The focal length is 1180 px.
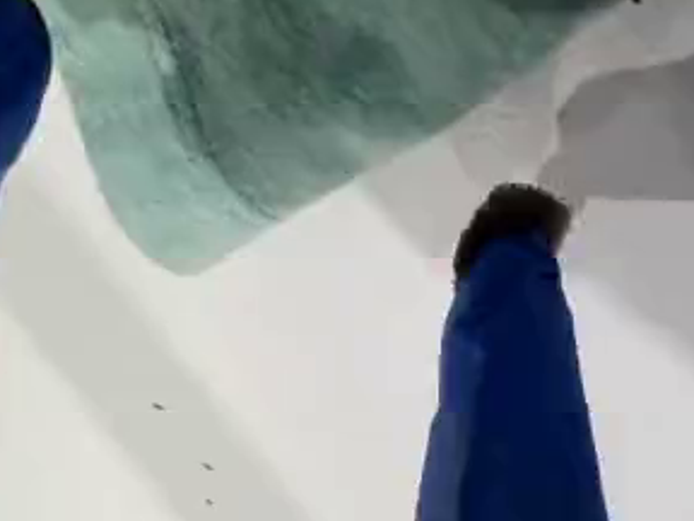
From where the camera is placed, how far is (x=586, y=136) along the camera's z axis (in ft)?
0.536

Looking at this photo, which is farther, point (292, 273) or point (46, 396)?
point (46, 396)

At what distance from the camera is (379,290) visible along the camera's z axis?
8.07 inches

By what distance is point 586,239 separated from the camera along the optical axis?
0.173 meters

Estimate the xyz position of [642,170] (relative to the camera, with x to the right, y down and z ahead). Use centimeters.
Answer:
(4.1, -1.3, 16.1)

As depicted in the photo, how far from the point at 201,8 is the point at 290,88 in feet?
0.061

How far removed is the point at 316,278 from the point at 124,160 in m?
0.040

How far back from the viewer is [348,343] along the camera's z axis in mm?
217

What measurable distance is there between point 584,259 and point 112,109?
88 mm

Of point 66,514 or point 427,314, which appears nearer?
point 427,314

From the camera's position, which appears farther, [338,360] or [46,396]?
[46,396]

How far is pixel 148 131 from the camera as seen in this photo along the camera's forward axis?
0.208 meters

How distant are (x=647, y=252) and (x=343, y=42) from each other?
0.176 ft

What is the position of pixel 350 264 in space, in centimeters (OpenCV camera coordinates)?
(0.1, 0.1, 20.5)

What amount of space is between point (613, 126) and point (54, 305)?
0.152 metres

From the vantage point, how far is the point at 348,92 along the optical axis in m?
0.180

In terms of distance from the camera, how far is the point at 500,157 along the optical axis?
0.175 meters

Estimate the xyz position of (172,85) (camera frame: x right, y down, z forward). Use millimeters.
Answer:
(-28, -28, 199)

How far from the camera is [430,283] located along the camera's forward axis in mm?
197

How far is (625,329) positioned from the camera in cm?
17.6
